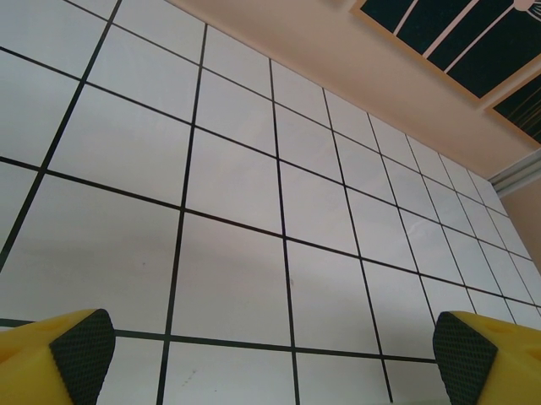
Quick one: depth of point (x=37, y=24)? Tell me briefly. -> In camera coordinates, point (x=37, y=24) has a depth of 0.288 meters.
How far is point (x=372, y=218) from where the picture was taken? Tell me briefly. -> Relative to the camera, point (x=372, y=218) sits at a depth of 0.414 meters.
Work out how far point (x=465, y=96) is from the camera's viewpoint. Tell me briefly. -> Looking through the camera, point (x=465, y=96) is about 0.603 meters away.
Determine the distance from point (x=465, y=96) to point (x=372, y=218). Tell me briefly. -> The distance separating point (x=465, y=96) and point (x=372, y=218) is roughly 0.367 meters.
